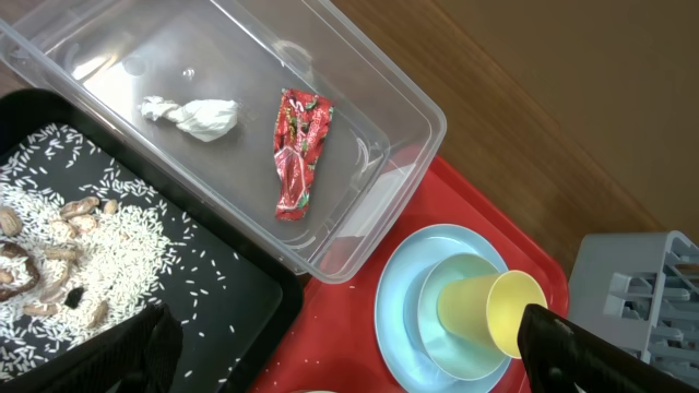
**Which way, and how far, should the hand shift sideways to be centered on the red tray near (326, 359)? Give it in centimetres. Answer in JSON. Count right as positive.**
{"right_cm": -2.3}

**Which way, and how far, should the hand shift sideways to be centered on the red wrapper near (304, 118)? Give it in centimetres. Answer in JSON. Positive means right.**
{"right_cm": -4.7}

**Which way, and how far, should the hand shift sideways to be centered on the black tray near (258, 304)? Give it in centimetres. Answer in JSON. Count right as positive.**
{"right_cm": -8.3}

